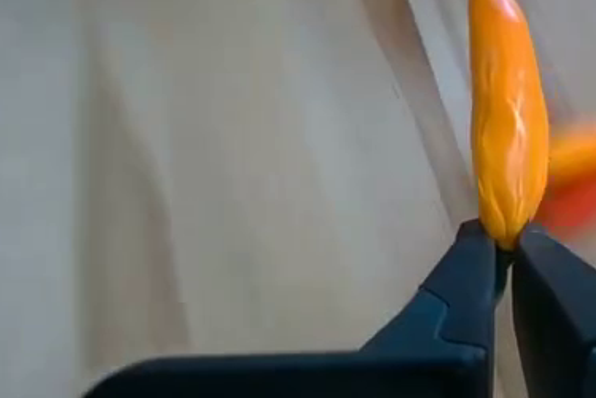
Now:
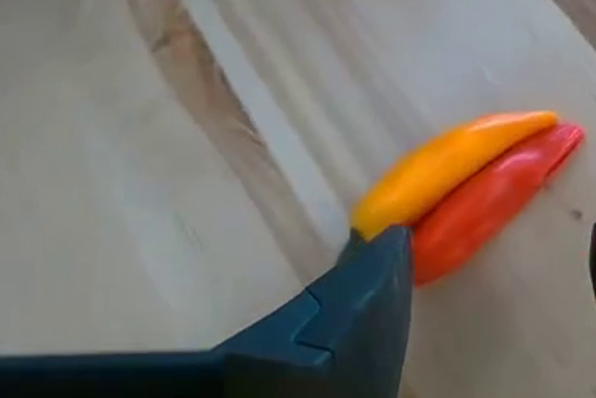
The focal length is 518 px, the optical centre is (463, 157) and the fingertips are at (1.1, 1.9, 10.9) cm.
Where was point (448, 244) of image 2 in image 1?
[579, 214]
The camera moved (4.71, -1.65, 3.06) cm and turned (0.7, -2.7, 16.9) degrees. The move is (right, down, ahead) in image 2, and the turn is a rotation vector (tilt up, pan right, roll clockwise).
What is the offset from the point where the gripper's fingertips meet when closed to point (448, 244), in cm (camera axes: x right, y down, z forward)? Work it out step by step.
Same point in image 1: (579, 214)
Lens distortion: small
With the camera's turn undone = (579, 214) rotated by (-0.7, 2.7, -16.9) degrees = (617, 181)
Disparity in x = 617 - 448 = 169 px
Pixels from centre = 617 - 463 = 154 px
Depth = (focal length · move right - pixels from centre · move ahead) / disparity = (518 · 4.71 - 154 · 3.06) / 169 = (2439.78 - 471.24) / 169 = 1968.54 / 169 = 11.6 cm
Right of the camera = (x - centre x) · depth / focal length = (448 - 463) · 11.6 / 518 = -0.3 cm
Down from the camera = (y - centre y) · depth / focal length = (244 - 157) · 11.6 / 518 = 1.9 cm
Offset = (right, down, depth) - fingertips = (-0.3, 1.9, 11.6) - (1.1, 1.9, 10.9) = (-1.4, 0.0, 0.7) cm
Would closing now pinch that exact spot? maybe
